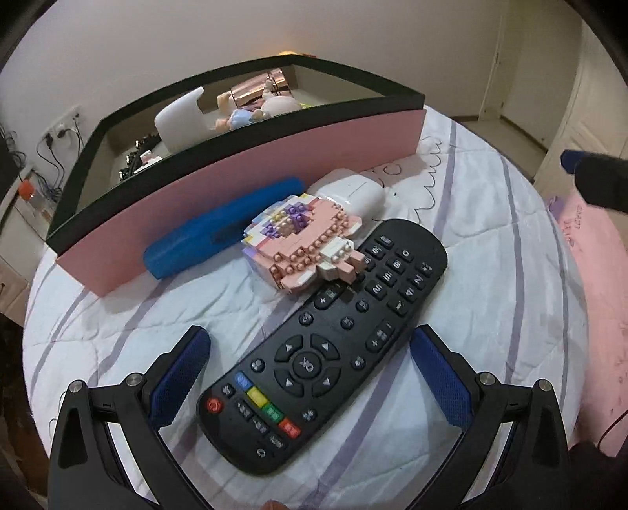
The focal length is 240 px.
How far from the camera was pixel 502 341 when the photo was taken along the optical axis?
3.72 inches

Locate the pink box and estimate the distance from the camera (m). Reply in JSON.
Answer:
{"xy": [235, 188], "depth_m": 0.126}

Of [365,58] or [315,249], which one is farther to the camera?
[365,58]

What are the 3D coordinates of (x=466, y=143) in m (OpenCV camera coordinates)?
(0.180, -0.131, 0.209)

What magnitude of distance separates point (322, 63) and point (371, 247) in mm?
252

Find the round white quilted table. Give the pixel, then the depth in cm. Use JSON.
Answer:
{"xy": [490, 283], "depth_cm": 11.5}

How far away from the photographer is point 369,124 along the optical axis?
0.464 ft

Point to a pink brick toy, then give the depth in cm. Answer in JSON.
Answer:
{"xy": [301, 243], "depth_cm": 10.4}

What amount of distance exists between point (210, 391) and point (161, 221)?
9.0 cm

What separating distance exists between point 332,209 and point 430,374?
8.9 cm

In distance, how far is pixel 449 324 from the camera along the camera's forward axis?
105 millimetres

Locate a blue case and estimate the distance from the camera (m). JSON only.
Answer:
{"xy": [219, 227], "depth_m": 0.123}

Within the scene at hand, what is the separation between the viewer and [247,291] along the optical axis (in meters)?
0.12

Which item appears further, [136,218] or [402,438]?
[136,218]

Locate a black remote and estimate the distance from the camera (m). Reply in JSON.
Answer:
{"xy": [326, 353], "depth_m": 0.092}

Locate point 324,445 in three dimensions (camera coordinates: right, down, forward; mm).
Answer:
(7, 77, 78)

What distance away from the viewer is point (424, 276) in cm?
11.1

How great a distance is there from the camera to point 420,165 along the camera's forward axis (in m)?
0.18

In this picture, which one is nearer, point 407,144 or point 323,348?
point 323,348

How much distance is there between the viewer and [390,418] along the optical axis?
83 mm

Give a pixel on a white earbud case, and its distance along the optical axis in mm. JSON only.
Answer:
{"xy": [354, 188], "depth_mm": 138}

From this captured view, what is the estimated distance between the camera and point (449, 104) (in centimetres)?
163.8

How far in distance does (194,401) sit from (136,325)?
56 mm
